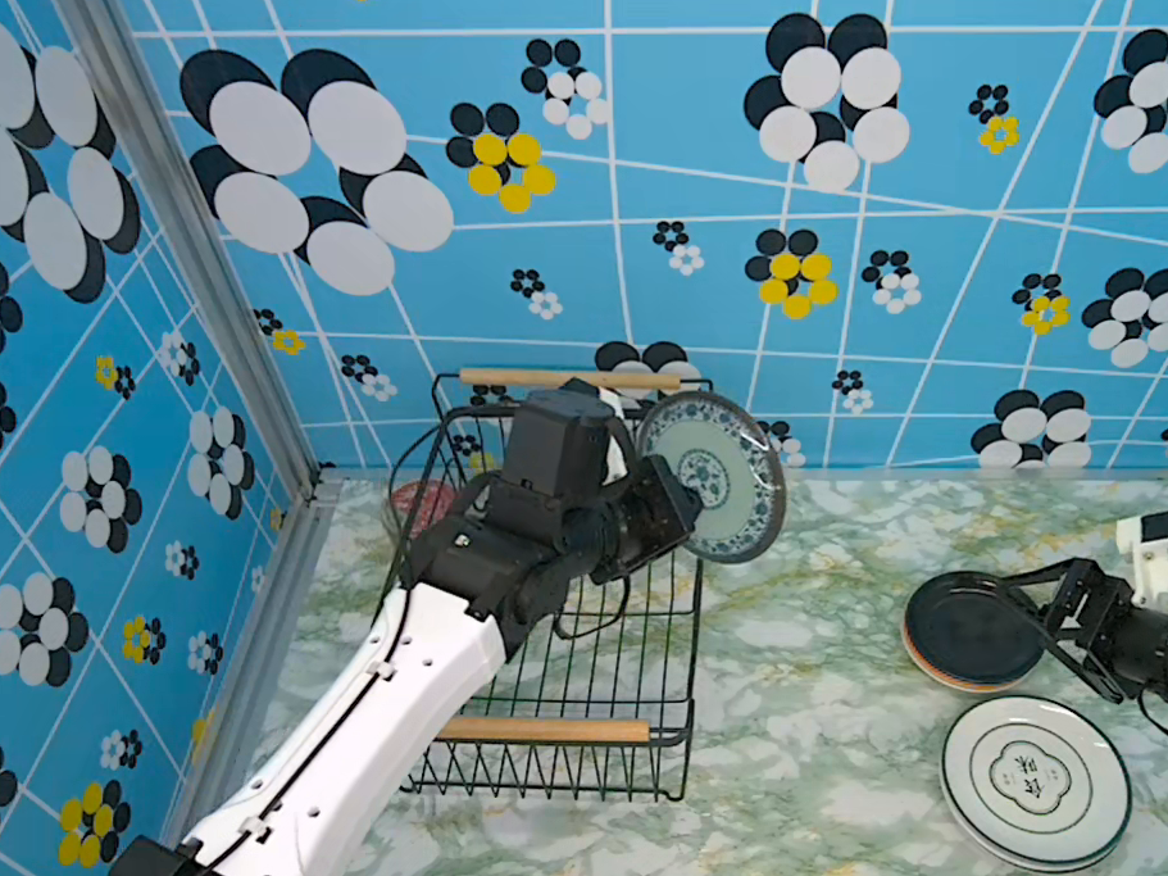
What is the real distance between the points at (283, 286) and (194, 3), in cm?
28.8
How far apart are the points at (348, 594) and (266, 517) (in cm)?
18.1
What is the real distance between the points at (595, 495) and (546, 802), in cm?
42.0
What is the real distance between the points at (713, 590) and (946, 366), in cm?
39.5
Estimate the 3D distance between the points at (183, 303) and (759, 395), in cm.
64.6
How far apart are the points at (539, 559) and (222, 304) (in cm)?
69.8
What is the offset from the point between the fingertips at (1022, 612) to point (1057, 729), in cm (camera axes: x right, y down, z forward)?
7.8, 12.5, 12.5
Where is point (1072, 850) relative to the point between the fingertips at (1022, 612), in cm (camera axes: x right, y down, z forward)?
5.9, 22.1, 3.6
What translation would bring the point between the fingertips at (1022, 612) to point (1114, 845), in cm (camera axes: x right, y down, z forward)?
10.2, 21.9, 4.6
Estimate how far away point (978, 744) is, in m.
0.951
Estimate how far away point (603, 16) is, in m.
0.850
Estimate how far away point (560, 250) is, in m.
1.028
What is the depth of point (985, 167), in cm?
94.6
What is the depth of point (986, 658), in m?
1.012
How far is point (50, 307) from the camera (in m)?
0.794
